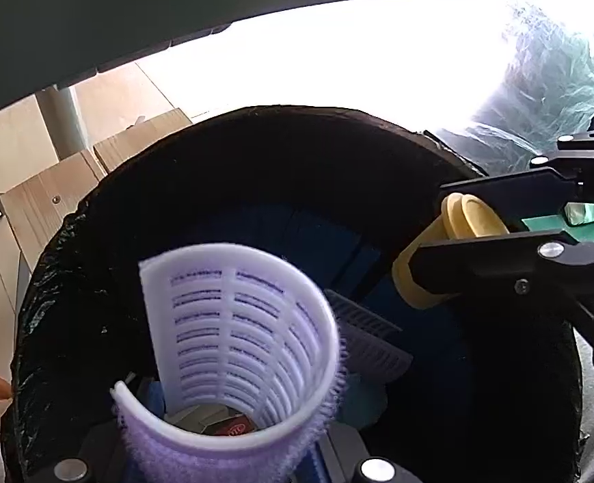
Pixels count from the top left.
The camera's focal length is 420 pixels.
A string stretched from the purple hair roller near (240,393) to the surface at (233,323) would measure 3.0 cm.
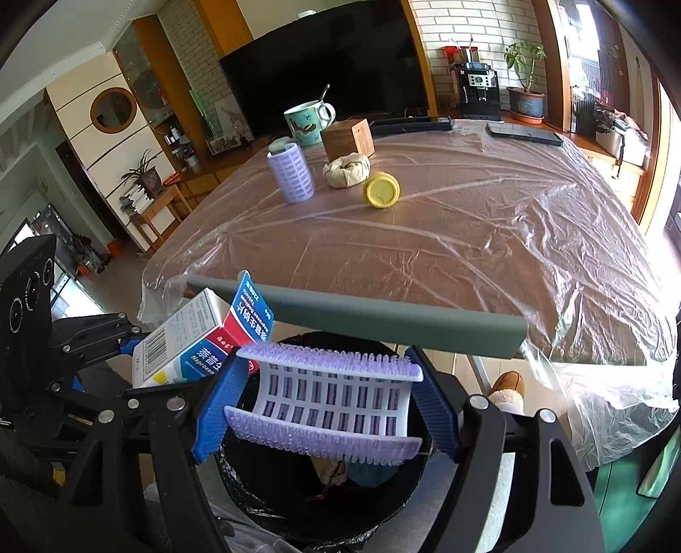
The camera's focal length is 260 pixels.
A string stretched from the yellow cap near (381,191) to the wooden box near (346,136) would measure 13.9 cm.
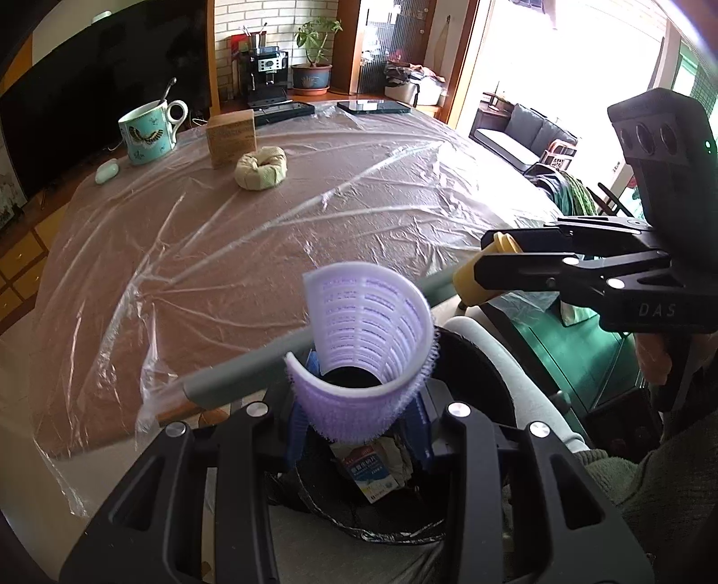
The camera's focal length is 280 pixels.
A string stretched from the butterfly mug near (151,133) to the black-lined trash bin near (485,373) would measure 54.0 cm.
